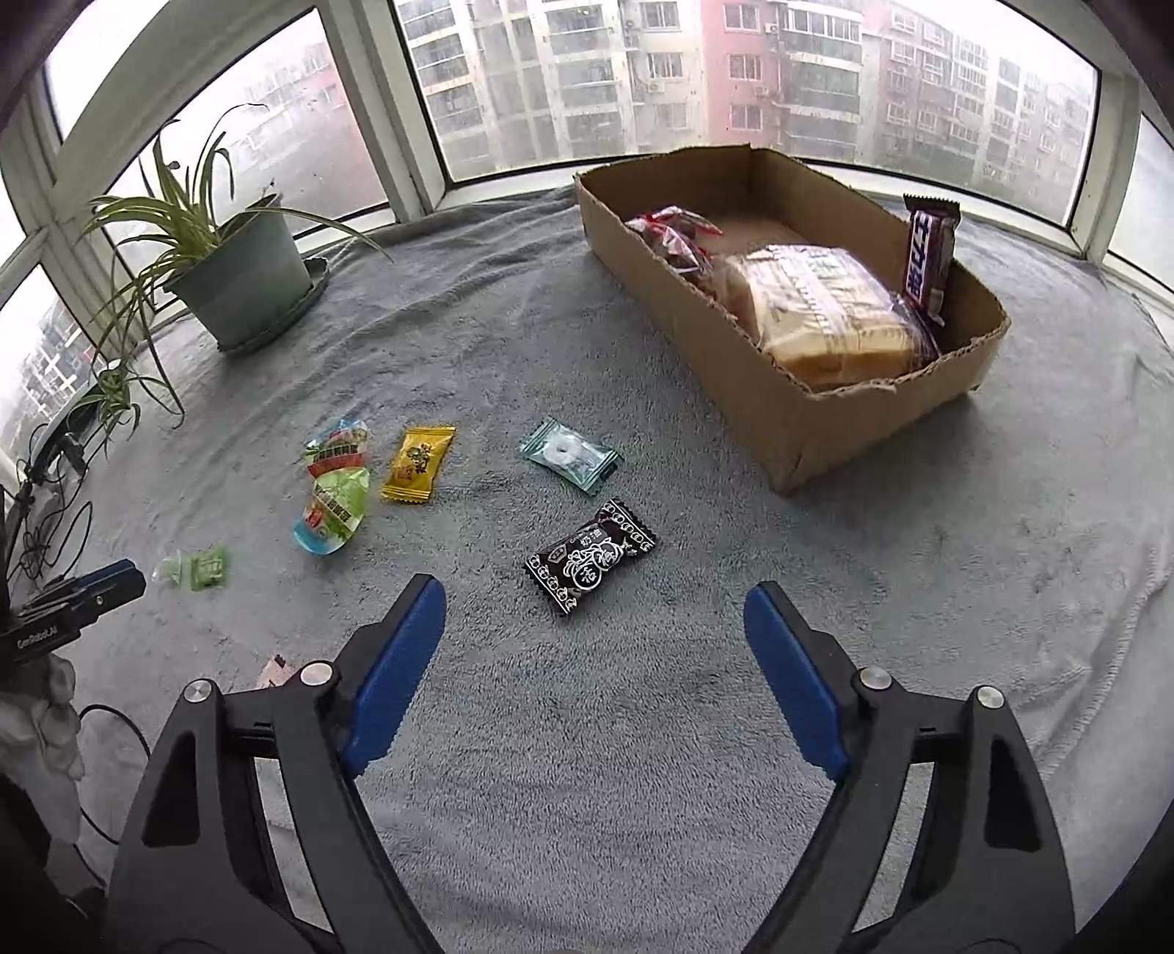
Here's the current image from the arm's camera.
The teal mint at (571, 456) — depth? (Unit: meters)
around 0.209 m
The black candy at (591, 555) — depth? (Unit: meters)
around 0.176 m
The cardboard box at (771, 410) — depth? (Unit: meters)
around 0.160 m
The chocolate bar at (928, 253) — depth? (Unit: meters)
around 0.179 m
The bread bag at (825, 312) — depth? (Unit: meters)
around 0.179 m
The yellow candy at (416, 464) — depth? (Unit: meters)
around 0.215 m
